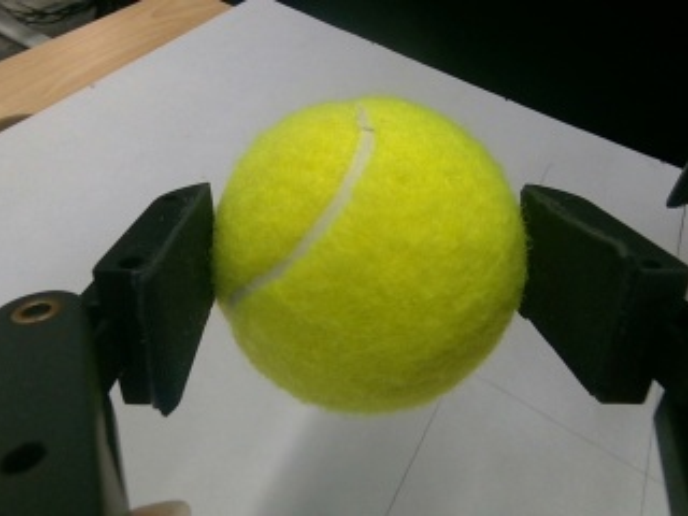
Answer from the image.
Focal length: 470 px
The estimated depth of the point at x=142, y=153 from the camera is 29 cm.
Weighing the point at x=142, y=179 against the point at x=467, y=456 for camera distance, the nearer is the point at x=467, y=456.
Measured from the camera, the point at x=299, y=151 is 9 cm away.
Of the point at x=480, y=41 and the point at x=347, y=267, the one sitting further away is the point at x=480, y=41.
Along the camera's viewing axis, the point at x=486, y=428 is 21 cm out.
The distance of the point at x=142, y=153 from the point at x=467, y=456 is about 25 cm.
